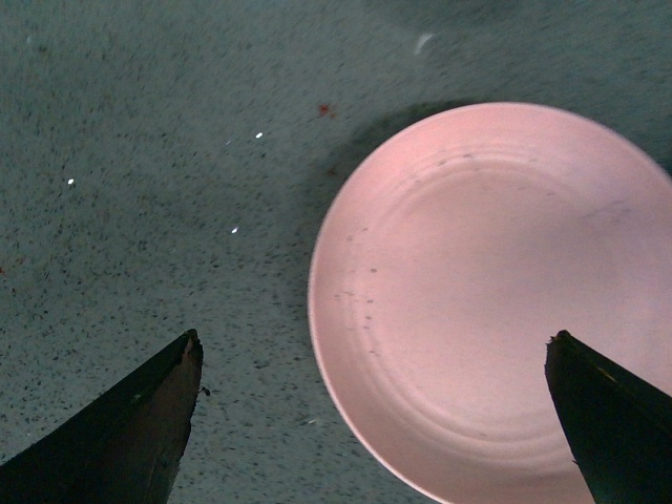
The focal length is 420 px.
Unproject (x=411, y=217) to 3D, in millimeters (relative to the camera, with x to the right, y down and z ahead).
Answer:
(47, -25, 262)

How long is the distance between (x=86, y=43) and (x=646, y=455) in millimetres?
360

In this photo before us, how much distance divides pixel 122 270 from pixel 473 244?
21.6 cm

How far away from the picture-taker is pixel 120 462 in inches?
2.65

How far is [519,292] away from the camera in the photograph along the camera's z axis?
253 millimetres

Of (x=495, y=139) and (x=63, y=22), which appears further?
(x=63, y=22)

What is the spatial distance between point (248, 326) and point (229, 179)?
9.4cm

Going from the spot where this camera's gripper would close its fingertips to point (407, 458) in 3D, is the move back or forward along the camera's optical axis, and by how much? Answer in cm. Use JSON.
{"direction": "forward", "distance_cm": 11.7}

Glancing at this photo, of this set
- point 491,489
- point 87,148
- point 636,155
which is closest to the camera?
point 491,489

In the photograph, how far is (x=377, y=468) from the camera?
237 millimetres

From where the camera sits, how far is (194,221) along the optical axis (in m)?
0.26

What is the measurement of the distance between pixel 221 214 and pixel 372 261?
9.9 centimetres

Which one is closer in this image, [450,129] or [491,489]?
[491,489]

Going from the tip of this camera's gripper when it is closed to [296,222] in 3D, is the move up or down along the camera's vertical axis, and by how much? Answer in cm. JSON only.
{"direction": "up", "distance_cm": 4.4}

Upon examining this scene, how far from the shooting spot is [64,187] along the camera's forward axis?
10.46 inches

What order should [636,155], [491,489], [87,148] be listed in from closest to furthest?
[491,489], [636,155], [87,148]

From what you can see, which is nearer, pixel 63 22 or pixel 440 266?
pixel 440 266

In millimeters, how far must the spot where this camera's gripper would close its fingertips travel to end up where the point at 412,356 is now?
153

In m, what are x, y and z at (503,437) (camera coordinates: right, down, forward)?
(0.095, 0.101, 0.235)

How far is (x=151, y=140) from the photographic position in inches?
10.70

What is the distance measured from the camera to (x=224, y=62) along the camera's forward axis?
0.928 feet

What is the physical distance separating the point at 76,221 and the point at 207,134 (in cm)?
9.9

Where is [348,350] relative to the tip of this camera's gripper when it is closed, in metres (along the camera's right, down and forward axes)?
(-0.002, 0.031, 0.139)

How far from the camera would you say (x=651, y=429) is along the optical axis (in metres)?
0.07

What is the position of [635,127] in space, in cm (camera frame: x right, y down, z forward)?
(20.1, -8.8, 27.8)

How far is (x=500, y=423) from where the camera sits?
23.6cm

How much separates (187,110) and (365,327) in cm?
18.3
